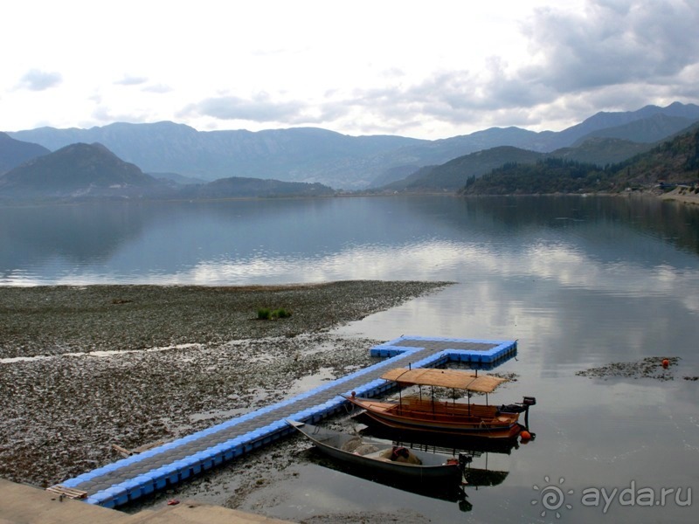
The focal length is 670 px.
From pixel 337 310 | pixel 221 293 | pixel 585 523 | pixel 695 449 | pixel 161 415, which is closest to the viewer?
pixel 585 523

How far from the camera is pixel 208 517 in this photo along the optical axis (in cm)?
1856

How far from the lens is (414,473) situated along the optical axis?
23000 millimetres

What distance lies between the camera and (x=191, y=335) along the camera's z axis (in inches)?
1773

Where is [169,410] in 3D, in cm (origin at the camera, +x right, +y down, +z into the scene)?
(-806, 661, 2998)

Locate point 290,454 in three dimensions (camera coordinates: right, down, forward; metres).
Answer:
(-2.25, 7.35, 25.62)

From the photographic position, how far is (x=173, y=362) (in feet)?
125

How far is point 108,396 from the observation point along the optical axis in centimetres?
3197

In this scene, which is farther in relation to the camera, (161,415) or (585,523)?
(161,415)

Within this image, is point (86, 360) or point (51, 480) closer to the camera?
point (51, 480)

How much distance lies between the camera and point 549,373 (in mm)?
35188

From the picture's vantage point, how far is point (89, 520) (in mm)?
18547

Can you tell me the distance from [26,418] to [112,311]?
26.7 metres

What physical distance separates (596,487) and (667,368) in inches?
600

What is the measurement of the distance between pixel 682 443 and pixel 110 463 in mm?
21360

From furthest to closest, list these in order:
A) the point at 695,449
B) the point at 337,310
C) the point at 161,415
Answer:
the point at 337,310 → the point at 161,415 → the point at 695,449

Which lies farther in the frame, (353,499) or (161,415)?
(161,415)

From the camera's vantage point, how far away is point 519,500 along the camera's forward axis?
21.8 metres

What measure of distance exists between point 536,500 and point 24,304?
52773 mm

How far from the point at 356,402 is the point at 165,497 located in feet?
31.2

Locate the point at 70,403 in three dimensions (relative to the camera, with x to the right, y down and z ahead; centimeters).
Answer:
(-1295, 654, 3114)

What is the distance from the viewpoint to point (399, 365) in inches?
1427

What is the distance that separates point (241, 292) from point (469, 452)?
42.3 metres
